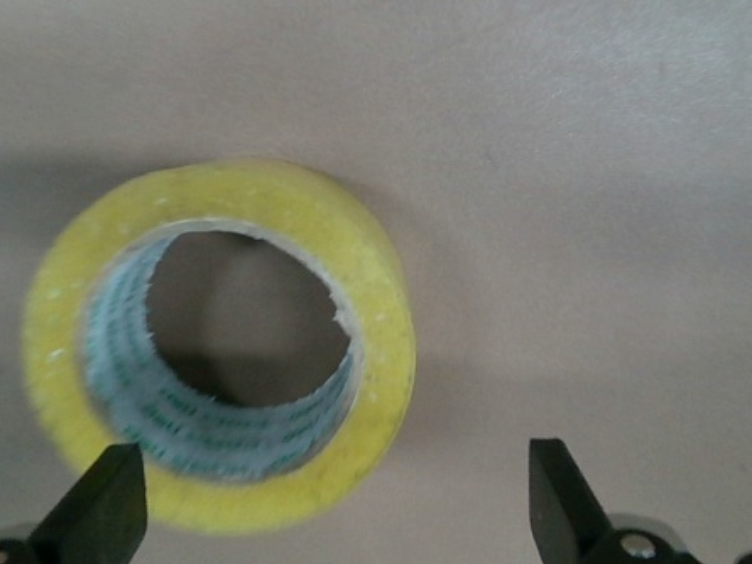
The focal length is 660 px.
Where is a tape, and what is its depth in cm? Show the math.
Pixel: (232, 470)
Opposite edges: (25, 381), (409, 318)
Apparent span = sqrt((409 - 25)^2 + (381 - 318)^2) = 389 px
True span ≈ 11.1 cm
Depth = focal length * true span / apparent span = 660 * 11.1 / 389 = 18.8 cm
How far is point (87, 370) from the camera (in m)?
0.187
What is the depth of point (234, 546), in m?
0.232
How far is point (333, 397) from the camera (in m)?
0.210
